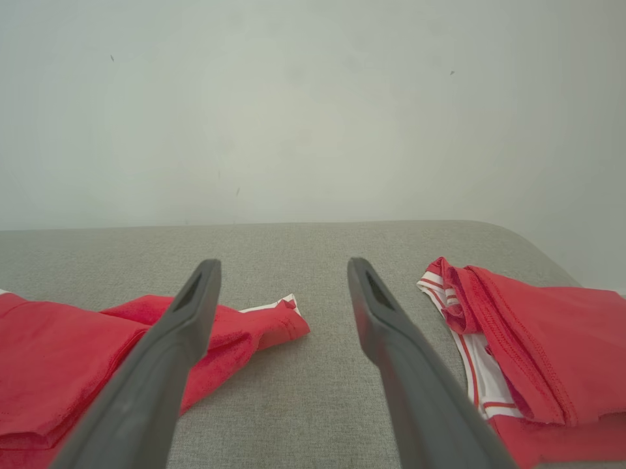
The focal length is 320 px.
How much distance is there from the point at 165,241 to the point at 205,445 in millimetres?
291

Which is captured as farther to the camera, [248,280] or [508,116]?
[508,116]

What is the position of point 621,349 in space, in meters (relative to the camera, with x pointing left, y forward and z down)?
(-0.226, 0.237, 0.085)

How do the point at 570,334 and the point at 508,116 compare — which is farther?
the point at 508,116

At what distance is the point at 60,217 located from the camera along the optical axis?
626 mm

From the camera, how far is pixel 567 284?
1.231 ft

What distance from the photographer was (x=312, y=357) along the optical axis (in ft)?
0.855

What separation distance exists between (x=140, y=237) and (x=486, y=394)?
0.437 meters

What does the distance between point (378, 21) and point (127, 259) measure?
0.499m

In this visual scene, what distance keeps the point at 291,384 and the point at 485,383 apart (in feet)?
0.473

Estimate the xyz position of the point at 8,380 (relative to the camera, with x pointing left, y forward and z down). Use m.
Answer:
(0.211, 0.202, 0.102)

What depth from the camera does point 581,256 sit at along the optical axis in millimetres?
697

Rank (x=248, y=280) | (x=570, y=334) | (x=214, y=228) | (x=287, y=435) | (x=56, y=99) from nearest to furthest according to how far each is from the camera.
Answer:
(x=287, y=435) → (x=570, y=334) → (x=248, y=280) → (x=214, y=228) → (x=56, y=99)

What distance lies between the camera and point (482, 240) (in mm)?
453

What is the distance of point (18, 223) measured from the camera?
0.627m

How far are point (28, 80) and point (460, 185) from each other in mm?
794

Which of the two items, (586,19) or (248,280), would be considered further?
(586,19)

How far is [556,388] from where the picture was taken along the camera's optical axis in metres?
0.206

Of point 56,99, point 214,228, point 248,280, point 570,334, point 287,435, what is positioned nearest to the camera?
point 287,435

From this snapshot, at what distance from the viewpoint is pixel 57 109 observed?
1.735ft

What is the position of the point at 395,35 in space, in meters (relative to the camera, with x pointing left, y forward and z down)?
(-0.128, 0.497, -0.310)

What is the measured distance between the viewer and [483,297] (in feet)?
0.923

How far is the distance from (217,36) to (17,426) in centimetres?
53.3
